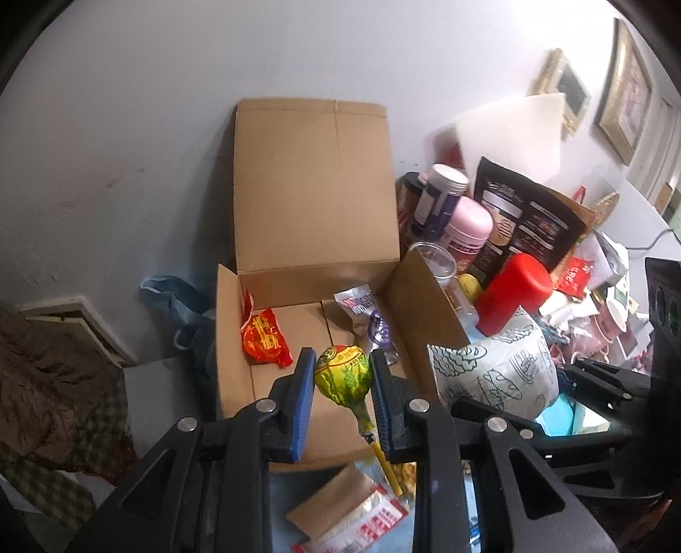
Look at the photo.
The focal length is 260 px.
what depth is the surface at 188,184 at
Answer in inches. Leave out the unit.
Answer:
13.7
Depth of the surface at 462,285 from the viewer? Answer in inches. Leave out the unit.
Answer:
16.9
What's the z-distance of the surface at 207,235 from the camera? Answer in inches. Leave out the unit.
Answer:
17.0
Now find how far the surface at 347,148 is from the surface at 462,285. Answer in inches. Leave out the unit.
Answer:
11.8
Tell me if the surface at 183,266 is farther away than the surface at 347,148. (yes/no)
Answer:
Yes.
